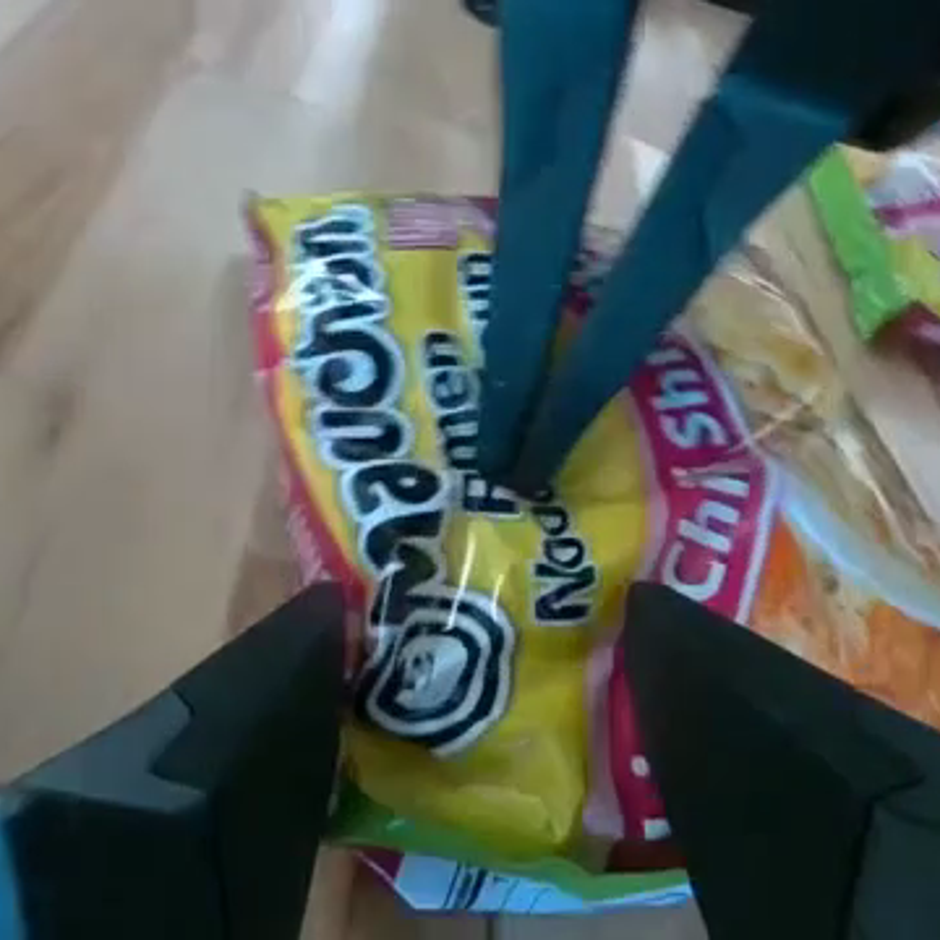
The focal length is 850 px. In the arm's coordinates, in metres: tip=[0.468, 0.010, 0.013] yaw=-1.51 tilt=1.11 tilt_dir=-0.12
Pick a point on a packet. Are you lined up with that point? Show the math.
Packet: at (442, 651)
Spot straight below the gripper: (499, 624)
Offset right in the image ≈ -0.009 m
Offset up in the image ≈ -0.006 m
Image right, in the arm's axes = (cos(yaw), sin(yaw)) = (cos(-1.51), sin(-1.51)) = (0.061, -0.998)
Image up, in the arm's axes = (-sin(yaw), cos(yaw)) = (0.998, 0.061)
Move = offset right × image right + offset up × image up = -0.009 × (0.061, -0.998) + (-0.006) × (0.998, 0.061) = (-0.007, 0.009) m
New position = tip + move = (0.468, 0.010) + (-0.007, 0.009) = (0.461, 0.019) m
Length of the move = √((-0.007)² + 0.009²) = 0.011 m
Lined up (within 0.02 m)? 0.011 < 0.02, so yes
